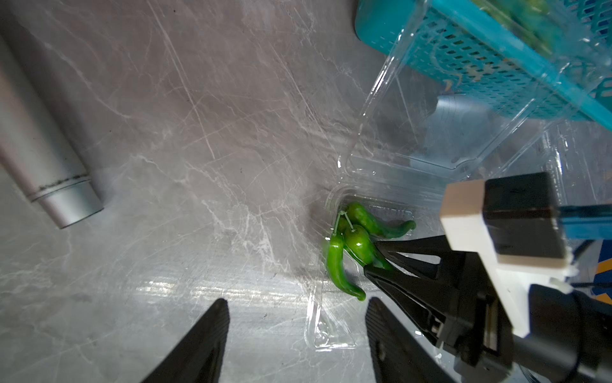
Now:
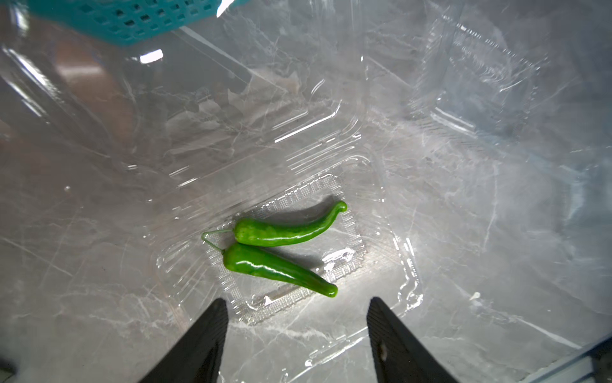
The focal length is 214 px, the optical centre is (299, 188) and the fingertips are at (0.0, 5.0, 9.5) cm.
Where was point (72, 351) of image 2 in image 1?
[165, 222]
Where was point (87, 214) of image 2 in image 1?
[259, 121]
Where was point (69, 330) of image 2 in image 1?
[176, 201]
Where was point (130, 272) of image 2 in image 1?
[257, 188]
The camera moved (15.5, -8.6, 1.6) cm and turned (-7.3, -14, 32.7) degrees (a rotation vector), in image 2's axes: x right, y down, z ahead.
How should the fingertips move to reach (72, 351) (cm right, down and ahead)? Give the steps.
In image 1: (165, 222)
Lens distortion: small
With the camera's turn undone = (165, 222) rotated by (7.3, 14, -32.7) degrees = (256, 239)
Disparity in x = 256 - 72 = 184 px
Pixels from centre = 256 - 299 = -43 px
Depth = (focal length * move right - pixels from centre * move ahead) / disparity = (214 * 15.5 - (-43) * 1.6) / 184 = (3317 - (-68.8)) / 184 = 3385.8 / 184 = 18.4 cm
Right of the camera ≈ -19.6 cm
Down from the camera ≈ 13.2 cm
Offset = (right, down, depth) - fingertips = (-19.6, 13.2, 18.4) - (0.0, 5.0, 9.5) = (-19.6, 8.2, 8.9) cm
Between the fingers? no
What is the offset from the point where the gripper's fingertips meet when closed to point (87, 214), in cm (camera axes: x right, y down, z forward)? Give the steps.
In image 1: (259, 121)
Lens distortion: small
With the camera's turn undone = (259, 121) rotated by (7.3, 14, -32.7) degrees = (271, 113)
Disparity in x = 271 - 87 = 184 px
Pixels from centre = 271 - 299 = -28 px
Depth = (focal length * move right - pixels from centre * move ahead) / disparity = (214 * 15.5 - (-28) * 1.6) / 184 = (3317 - (-44.8)) / 184 = 3361.8 / 184 = 18.3 cm
Right of the camera = (x - centre x) * depth / focal length = (87 - 299) * 18.3 / 214 = -18.1 cm
Down from the camera = (y - centre y) * depth / focal length = (214 - 188) * 18.3 / 214 = 2.2 cm
Offset = (right, down, depth) - fingertips = (-18.1, 2.2, 18.3) - (0.0, 5.0, 9.5) = (-18.1, -2.8, 8.8) cm
Between the fingers? no
